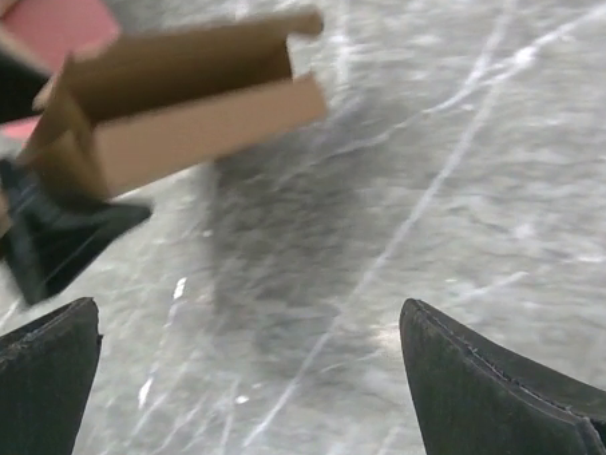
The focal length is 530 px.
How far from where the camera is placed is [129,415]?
1.345 ft

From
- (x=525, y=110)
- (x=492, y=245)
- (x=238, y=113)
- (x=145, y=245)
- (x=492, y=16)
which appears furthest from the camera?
(x=145, y=245)

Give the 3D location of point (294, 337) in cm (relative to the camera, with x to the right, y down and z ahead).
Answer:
(-0.6, 8.2, 38.8)

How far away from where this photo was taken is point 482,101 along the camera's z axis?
1.334 ft

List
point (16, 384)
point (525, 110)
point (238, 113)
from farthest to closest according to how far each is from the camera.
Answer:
point (525, 110) > point (238, 113) > point (16, 384)

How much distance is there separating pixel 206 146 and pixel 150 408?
23.4 cm

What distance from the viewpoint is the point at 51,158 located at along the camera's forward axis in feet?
0.816

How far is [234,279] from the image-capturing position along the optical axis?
0.423m

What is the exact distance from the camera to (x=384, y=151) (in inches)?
16.49

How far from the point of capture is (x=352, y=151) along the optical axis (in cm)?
42.9

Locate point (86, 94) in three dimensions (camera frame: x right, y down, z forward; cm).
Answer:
(-11.4, -7.0, 27.0)

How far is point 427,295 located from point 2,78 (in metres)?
0.292

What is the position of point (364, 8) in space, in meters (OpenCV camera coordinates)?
(0.054, -0.194, 0.478)

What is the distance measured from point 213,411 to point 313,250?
0.143m

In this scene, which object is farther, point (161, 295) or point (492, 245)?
point (161, 295)

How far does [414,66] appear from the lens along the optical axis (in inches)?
17.26

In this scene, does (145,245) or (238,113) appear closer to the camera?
(238,113)

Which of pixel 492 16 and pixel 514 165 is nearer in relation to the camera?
pixel 514 165

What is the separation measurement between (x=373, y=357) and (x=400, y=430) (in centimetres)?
5.0

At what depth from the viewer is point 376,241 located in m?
0.393

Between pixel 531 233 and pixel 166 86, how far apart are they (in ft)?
0.832

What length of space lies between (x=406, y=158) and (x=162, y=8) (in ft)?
1.128

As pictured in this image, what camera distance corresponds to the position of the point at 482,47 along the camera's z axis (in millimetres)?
423
